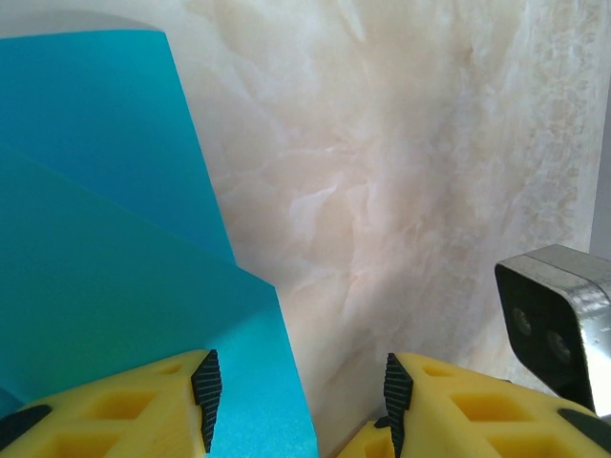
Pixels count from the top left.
distance camera to the sheet at (x=105, y=238):
2.8 inches
the spot at (x=20, y=357) depth:
2.6 inches
lens-to-spot at (x=174, y=345) distance:
3.3 inches
which farther the spot at (x=179, y=321) or the spot at (x=450, y=420):
the spot at (x=179, y=321)
the spot at (x=179, y=121) distance from lens:
3.2 inches
the spot at (x=83, y=276) camera distance:
2.7 inches
Euclidean distance the sheet at (x=105, y=238) to the spot at (x=179, y=121):
1.2 inches
sensor-to-spot at (x=571, y=51) distance:
11.8 inches
